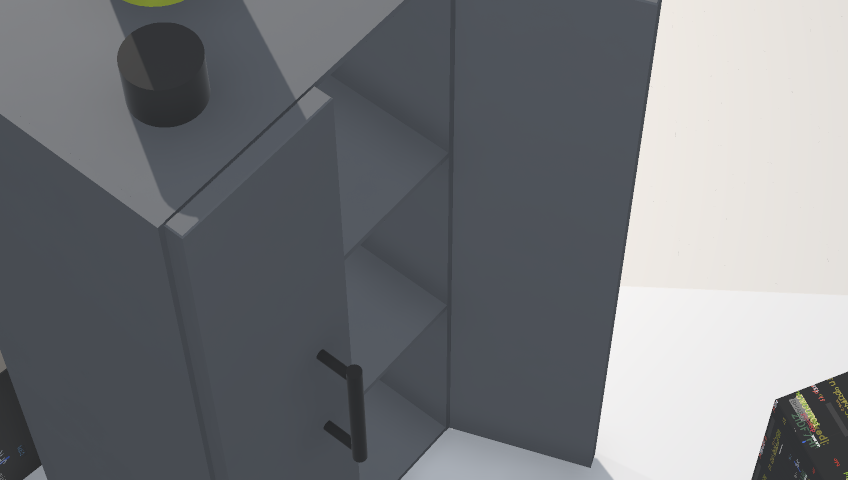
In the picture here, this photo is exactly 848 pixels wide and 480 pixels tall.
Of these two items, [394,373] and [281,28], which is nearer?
[281,28]

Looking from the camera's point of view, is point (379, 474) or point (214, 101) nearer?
point (214, 101)

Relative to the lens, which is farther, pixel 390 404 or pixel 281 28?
pixel 390 404

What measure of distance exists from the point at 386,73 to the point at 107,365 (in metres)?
0.266

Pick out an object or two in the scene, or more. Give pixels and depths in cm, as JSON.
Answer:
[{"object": "cylinder", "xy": [164, 74], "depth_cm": 106.3}]

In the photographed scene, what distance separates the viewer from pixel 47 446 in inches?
60.10

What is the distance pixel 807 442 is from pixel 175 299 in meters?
0.519

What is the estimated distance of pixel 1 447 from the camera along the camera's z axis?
1562 mm

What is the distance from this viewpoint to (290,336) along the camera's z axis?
123.3 centimetres

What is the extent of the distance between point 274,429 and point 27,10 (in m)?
0.333

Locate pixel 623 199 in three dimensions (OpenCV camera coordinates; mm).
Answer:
(133, -27, 1300)

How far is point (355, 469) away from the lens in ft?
4.821

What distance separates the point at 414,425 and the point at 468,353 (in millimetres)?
136

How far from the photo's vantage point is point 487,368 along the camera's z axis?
154.1cm

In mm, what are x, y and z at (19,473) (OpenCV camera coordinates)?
(-334, 193, 1609)

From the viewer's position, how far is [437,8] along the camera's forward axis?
1.202 metres

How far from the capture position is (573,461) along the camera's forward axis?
1622mm

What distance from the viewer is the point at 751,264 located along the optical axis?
8.196 ft
